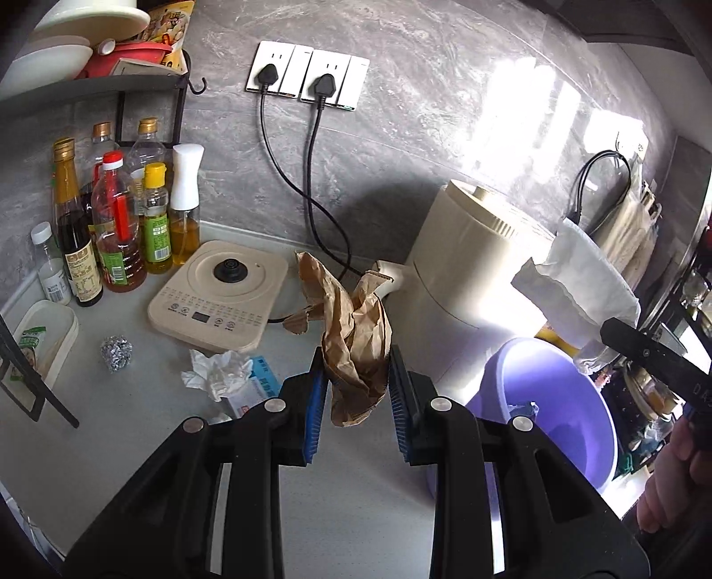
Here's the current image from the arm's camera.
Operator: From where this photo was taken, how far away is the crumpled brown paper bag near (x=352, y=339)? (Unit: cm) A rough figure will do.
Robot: Roughly 11 centimeters.
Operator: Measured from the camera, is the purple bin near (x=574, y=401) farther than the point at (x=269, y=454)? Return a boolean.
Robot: true
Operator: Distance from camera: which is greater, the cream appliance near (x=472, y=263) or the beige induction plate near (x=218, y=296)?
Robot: I think the beige induction plate.
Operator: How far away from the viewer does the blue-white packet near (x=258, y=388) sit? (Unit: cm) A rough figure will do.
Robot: The camera is 28 centimeters from the blue-white packet near (x=258, y=388).
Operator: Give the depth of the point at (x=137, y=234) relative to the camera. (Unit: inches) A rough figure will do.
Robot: 13 inches.
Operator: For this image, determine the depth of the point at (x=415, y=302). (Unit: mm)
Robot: 348 millimeters, roughly.
